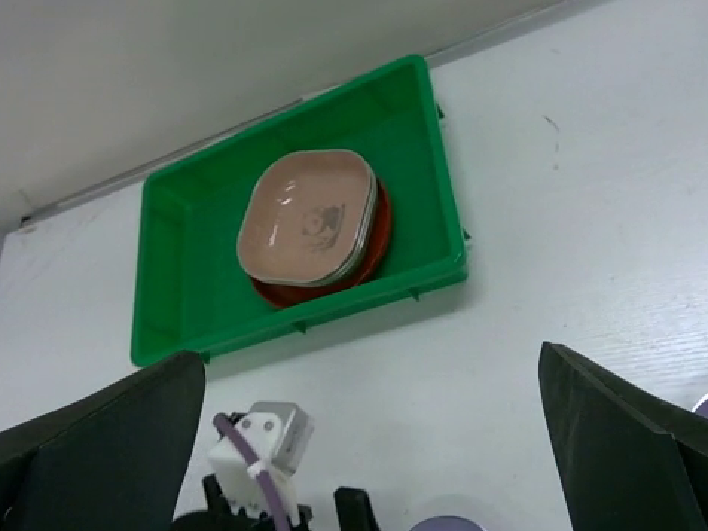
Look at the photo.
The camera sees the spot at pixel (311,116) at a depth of 645 millimetres.
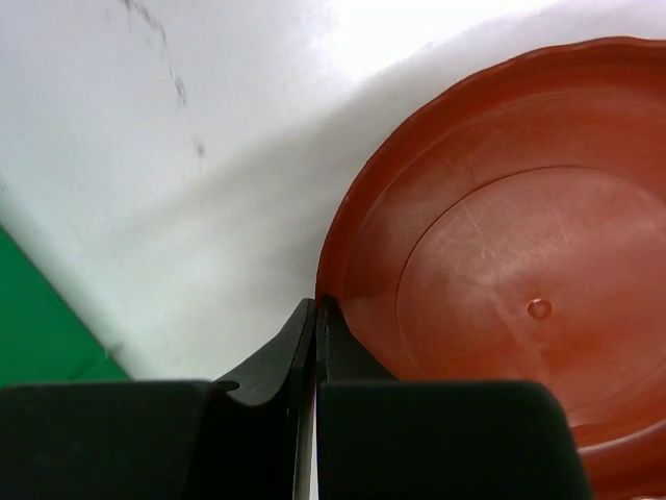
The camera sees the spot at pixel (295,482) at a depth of 68 millimetres.
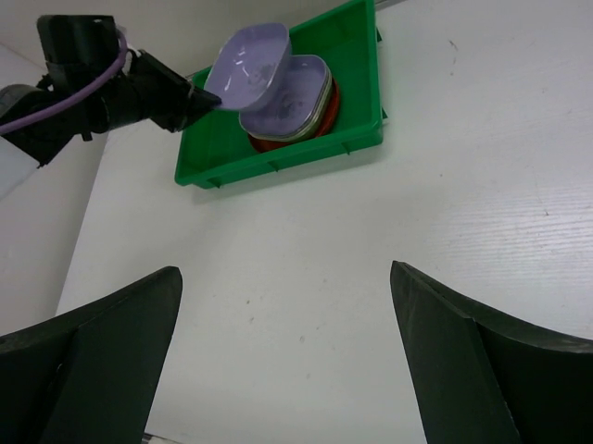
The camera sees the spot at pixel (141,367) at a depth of 110 millimetres.
